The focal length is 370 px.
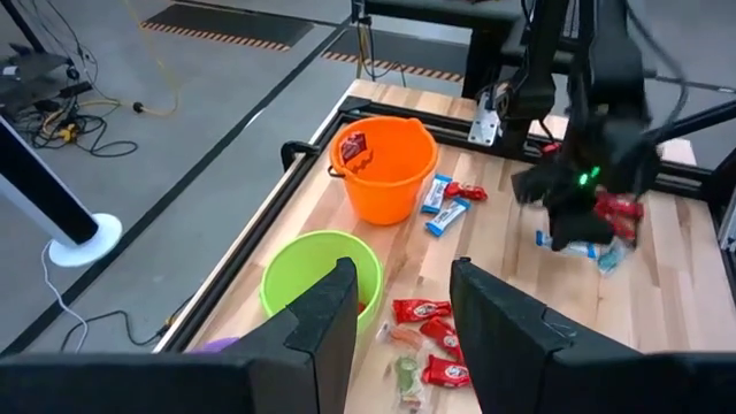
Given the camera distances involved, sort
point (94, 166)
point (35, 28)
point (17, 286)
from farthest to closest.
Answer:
point (35, 28) > point (94, 166) > point (17, 286)

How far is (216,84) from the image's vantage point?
8.421ft

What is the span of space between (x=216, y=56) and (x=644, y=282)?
305.9 centimetres

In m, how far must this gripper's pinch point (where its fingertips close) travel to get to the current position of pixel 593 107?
0.439

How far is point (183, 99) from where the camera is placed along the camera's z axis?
2.455 metres

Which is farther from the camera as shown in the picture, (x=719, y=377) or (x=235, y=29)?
(x=235, y=29)

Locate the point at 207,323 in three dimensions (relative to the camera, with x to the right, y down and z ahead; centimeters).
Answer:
(-24.1, 16.6, 54.5)

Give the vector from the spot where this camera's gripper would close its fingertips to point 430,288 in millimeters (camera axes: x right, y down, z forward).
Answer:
(81, 100, 465)

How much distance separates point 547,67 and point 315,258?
497 mm

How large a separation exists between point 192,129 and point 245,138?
1.192 ft

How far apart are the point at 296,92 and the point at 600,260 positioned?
223.9 centimetres

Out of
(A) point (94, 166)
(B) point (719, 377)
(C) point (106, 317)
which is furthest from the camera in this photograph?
(A) point (94, 166)

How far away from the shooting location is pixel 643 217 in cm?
65.1

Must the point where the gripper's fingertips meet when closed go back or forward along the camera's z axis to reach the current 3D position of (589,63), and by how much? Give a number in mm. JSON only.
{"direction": "forward", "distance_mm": 326}

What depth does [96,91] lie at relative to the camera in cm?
255.4

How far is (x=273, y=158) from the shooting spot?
2036 mm

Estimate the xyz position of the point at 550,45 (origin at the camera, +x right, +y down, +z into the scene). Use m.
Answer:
(0.294, -0.271, 0.606)

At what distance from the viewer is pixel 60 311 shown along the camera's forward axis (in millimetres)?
1473

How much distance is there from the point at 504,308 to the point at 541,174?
48.3 cm

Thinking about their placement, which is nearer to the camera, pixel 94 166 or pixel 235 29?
pixel 94 166

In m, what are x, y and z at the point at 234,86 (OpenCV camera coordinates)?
(-0.943, -0.852, 2.549)

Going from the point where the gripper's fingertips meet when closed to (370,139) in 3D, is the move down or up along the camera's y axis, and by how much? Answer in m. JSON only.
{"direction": "up", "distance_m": 0.144}

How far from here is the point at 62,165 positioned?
6.737 ft

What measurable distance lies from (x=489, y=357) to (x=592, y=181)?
476 millimetres

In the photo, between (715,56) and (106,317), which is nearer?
(106,317)

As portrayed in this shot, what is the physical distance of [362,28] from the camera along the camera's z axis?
1159mm

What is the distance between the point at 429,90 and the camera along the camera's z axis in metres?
2.433
